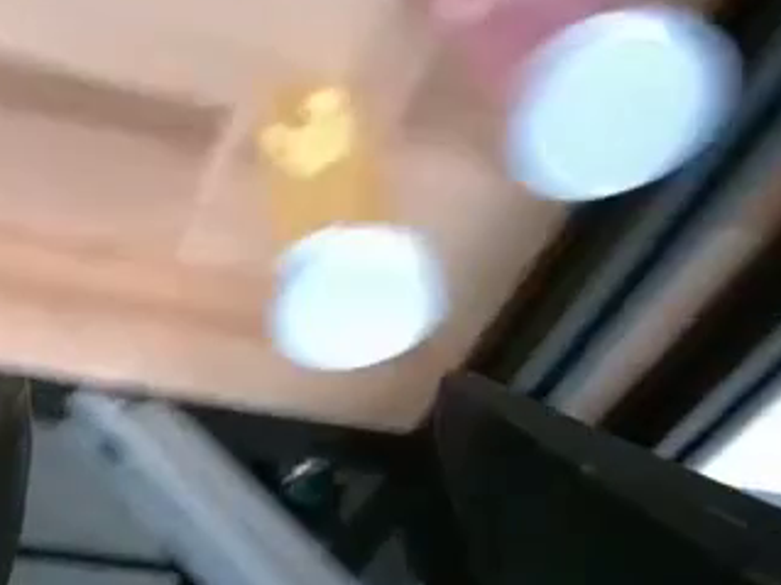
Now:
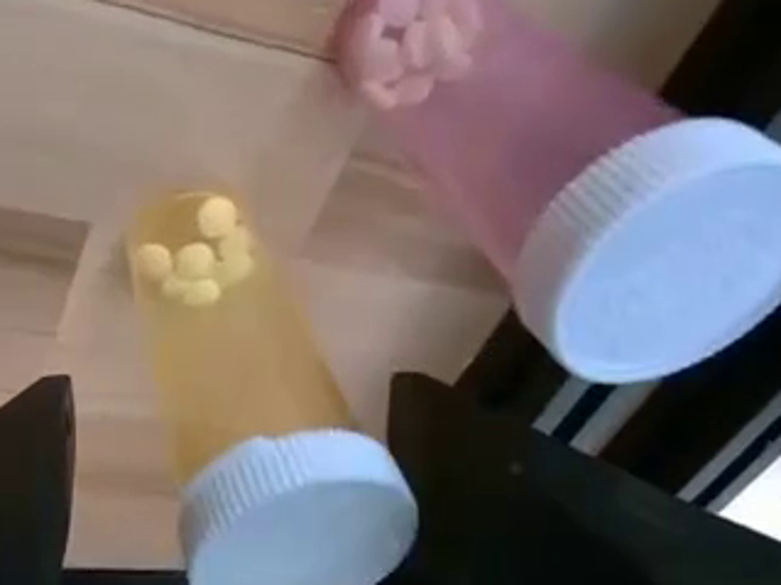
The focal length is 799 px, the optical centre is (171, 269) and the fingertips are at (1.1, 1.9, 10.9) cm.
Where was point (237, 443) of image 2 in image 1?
[315, 232]
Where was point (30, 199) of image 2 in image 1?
[186, 87]
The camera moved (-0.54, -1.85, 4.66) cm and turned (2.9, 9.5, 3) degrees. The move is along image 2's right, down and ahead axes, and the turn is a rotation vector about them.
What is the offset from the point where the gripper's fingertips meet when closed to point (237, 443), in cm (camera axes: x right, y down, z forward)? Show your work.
Match in image 1: (315, 232)
Lens distortion: small
Corrected for the turn = (315, 232) rotated by (-2.9, -9.5, -3) degrees = (180, 269)
Disparity in y = 269 - 443 = -174 px
Pixels from centre = 269 - 269 = 0 px
Depth = (focal length * move down - pixels from centre * move ahead) / disparity = (799 * (-1.85) - 0 * 4.66) / (-174) = (-1478.15 - 0) / (-174) = -1478.15 / (-174) = 8.5 cm
Right of the camera = (x - centre x) * depth / focal length = (237 - 171) * 8.5 / 799 = 0.7 cm
Down from the camera = (y - centre y) * depth / focal length = (443 - 269) * 8.5 / 799 = 1.9 cm
Offset = (right, down, depth) - fingertips = (0.7, 1.9, 8.5) - (1.1, 1.9, 10.9) = (-0.4, 0.0, -2.4) cm
Between the fingers? yes
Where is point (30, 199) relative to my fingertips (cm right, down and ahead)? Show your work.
Match in image 1: (186, 87)
Lens distortion: small
Corrected for the turn = (186, 87) rotated by (-2.9, -9.5, -3) degrees = (45, 130)
Disparity in y = 130 - 199 = -69 px
Pixels from centre = 130 - 269 = -139 px
Depth = (focal length * move down - pixels from centre * move ahead) / disparity = (799 * (-1.85) - (-139) * 4.66) / (-69) = (-1478.15 - (-647.74)) / (-69) = -830.41 / (-69) = 12.0 cm
Right of the camera = (x - centre x) * depth / focal length = (30 - 171) * 12.0 / 799 = -2.1 cm
Down from the camera = (y - centre y) * depth / focal length = (199 - 269) * 12.0 / 799 = -1.1 cm
Offset = (right, down, depth) - fingertips = (-2.1, -1.1, 12.0) - (1.1, 1.9, 10.9) = (-3.2, -3.0, 1.1) cm
Between the fingers? no
